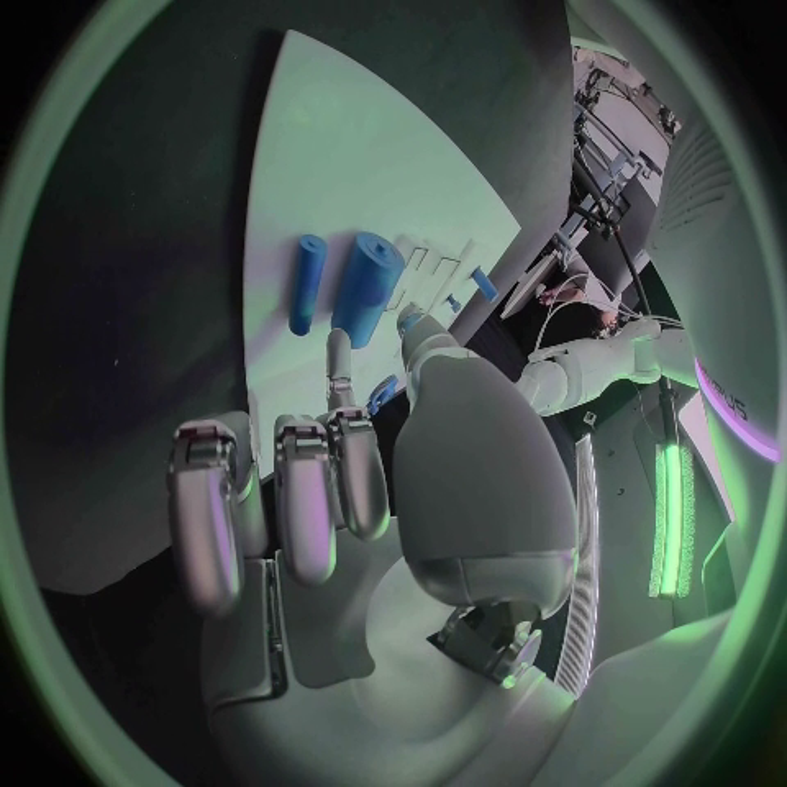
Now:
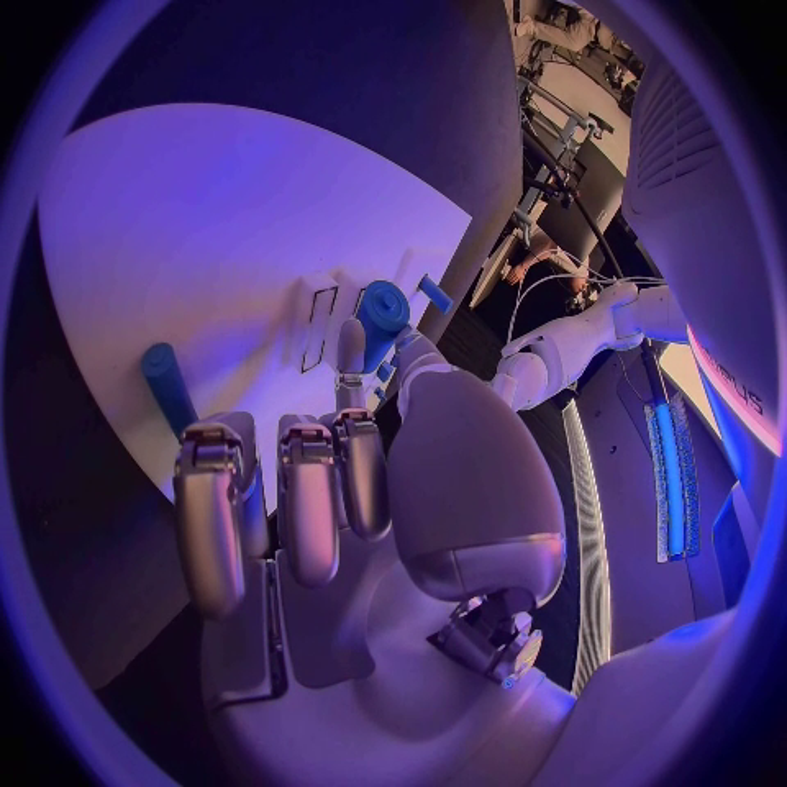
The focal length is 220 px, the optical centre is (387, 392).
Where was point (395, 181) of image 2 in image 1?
[476, 184]
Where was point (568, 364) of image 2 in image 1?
[587, 383]
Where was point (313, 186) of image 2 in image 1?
[431, 171]
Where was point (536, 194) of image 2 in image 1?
[580, 220]
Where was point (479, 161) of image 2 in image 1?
[534, 181]
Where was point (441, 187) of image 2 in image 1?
[503, 197]
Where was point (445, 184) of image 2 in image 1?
[506, 195]
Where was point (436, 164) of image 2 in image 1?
[503, 178]
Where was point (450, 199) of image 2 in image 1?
[507, 207]
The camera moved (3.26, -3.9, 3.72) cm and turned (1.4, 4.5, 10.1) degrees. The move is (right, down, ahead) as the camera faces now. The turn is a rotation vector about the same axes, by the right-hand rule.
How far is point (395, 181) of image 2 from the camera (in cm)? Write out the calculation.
Match in image 1: (476, 184)
Lens distortion: too large to triangulate
Depth: about 11.9 cm
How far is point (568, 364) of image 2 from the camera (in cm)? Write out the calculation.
Match in image 1: (587, 383)
Lens distortion: too large to triangulate
Depth: about 33.6 cm
